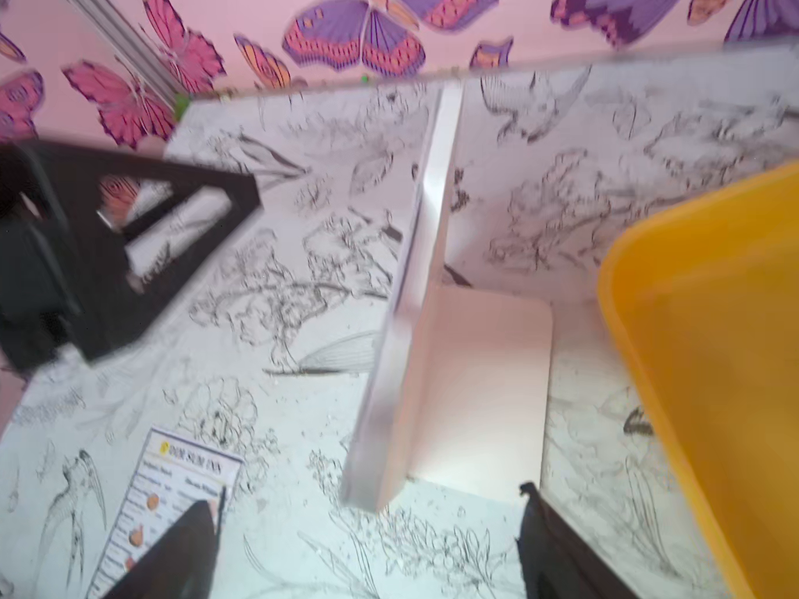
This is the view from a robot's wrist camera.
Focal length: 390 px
Input: Find the left/right offset of the yellow tray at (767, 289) relative to the tips of the gripper.
Output: Right 27.0 cm.
Input: Is the gripper going to be short of the pale SPECIAL MENU sheet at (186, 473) even after moving 10 cm in the direction it points?
Output: Yes.
Input: How much lateral travel brings the tool tip in line with the pale SPECIAL MENU sheet?
Output: Left 18.5 cm.
Input: how much further forward from the jaw tips to the yellow tray
Output: 18.0 cm.
